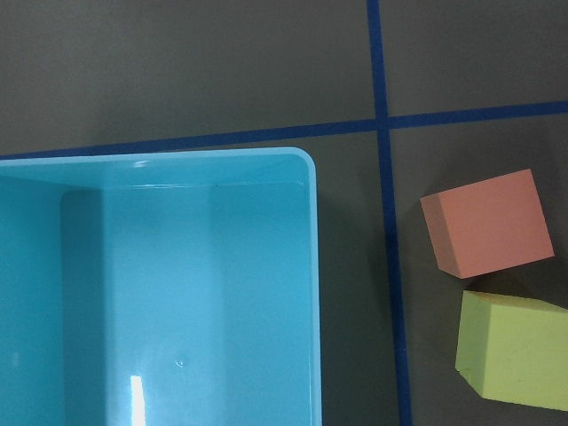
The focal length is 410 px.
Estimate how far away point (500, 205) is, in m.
0.280
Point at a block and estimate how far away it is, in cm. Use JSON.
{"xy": [485, 225], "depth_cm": 28.1}
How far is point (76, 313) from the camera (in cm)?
36.9
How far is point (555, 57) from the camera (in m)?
0.332
